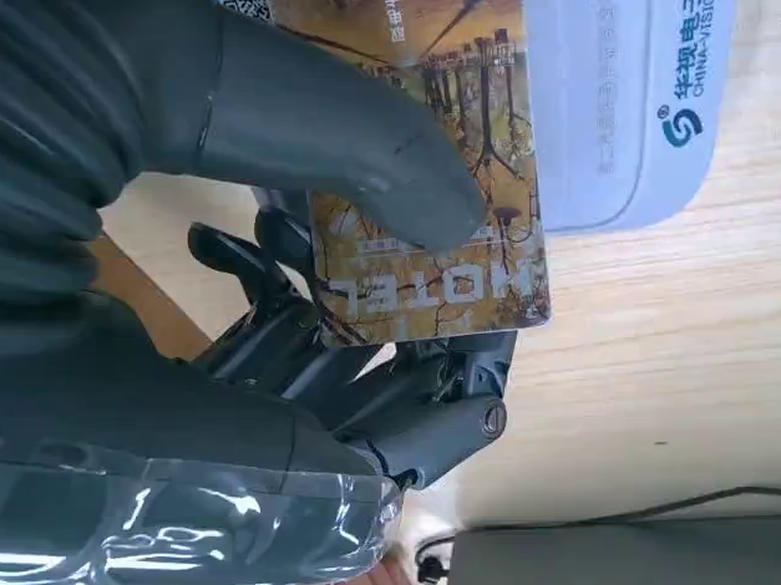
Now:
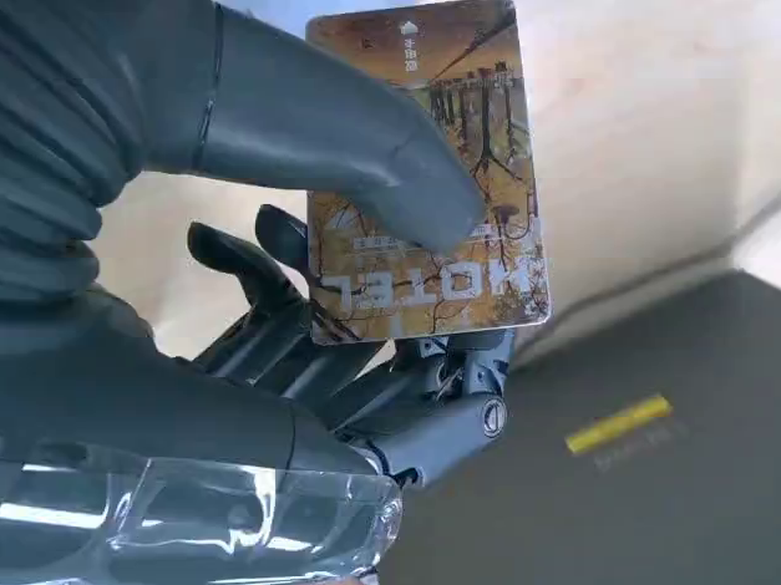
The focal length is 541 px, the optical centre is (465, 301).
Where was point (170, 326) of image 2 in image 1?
hidden
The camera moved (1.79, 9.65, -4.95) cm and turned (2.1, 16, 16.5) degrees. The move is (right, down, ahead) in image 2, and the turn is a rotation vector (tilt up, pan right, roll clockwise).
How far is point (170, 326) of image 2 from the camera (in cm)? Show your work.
Match in image 1: hidden, so can't triangulate
Estimated depth ≈ 33.1 cm
